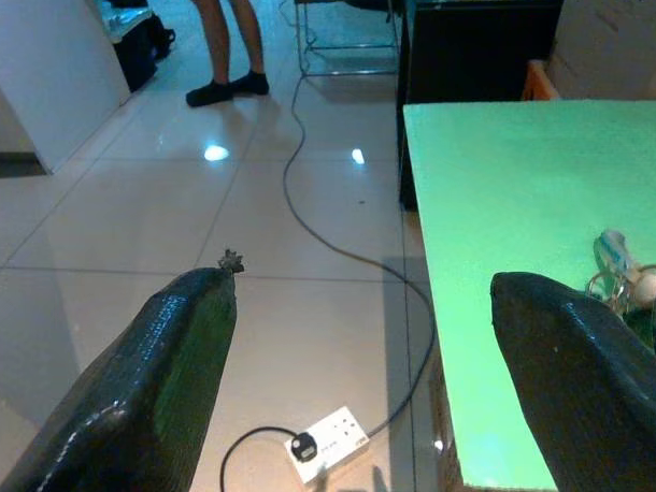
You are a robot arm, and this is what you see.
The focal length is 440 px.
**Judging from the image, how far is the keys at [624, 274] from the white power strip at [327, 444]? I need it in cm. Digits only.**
59

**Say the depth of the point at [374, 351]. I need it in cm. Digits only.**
90

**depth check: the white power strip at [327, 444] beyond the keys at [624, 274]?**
yep

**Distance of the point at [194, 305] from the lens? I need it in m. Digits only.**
0.08

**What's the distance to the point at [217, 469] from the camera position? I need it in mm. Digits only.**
749

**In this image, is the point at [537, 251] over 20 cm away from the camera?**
yep

